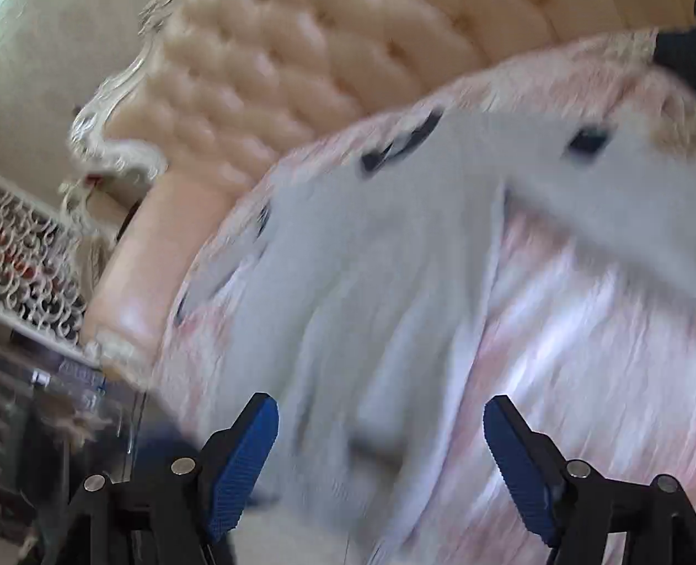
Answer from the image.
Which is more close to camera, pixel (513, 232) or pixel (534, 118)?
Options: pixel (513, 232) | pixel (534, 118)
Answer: pixel (513, 232)
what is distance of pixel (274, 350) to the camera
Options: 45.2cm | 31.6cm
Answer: 31.6cm
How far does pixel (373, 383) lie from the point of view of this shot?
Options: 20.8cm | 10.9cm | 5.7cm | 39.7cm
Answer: 20.8cm
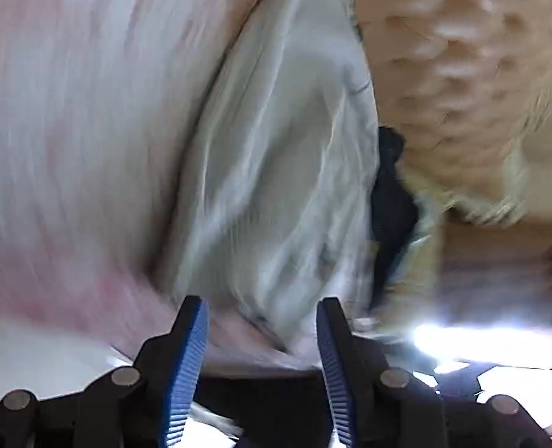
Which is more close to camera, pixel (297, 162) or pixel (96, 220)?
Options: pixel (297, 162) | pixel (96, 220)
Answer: pixel (96, 220)
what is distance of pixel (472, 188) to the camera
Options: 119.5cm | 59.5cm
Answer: 119.5cm
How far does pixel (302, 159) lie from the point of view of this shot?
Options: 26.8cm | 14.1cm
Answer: 26.8cm
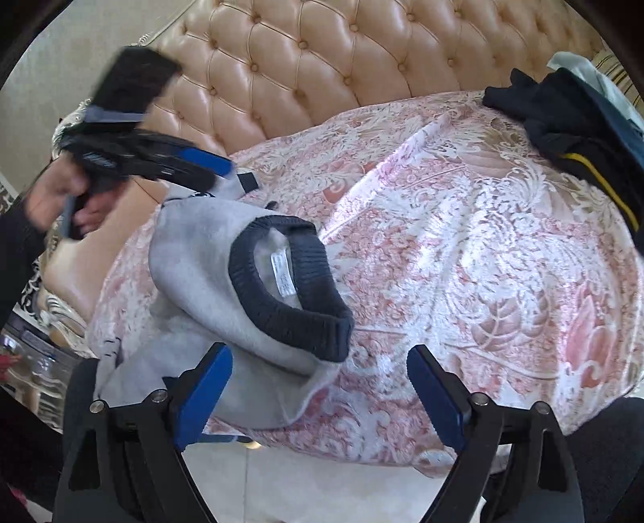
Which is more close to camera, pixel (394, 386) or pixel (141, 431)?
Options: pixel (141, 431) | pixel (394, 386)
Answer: pixel (141, 431)
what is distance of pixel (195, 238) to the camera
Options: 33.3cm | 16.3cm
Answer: 16.3cm
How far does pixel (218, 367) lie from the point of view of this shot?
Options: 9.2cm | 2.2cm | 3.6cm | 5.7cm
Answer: 9.2cm
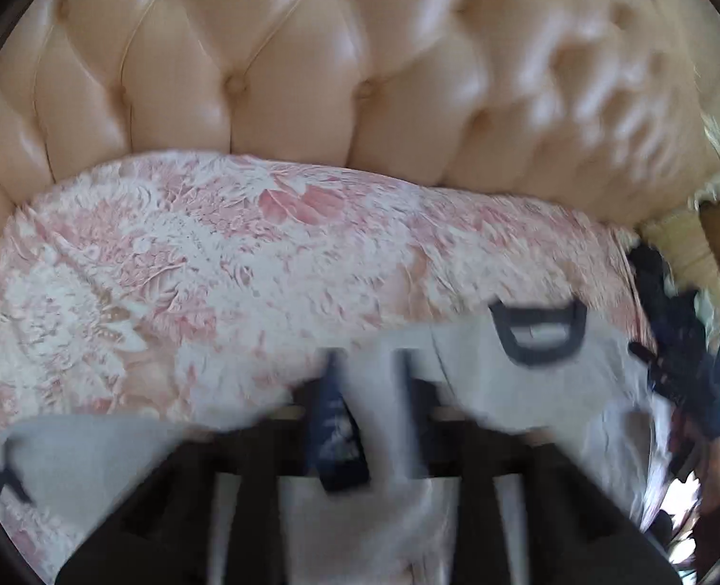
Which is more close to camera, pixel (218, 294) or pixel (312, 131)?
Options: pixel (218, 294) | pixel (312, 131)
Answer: pixel (218, 294)
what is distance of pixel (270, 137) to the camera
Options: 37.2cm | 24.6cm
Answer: 24.6cm
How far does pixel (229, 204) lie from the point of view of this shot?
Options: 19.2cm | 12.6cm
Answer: 19.2cm
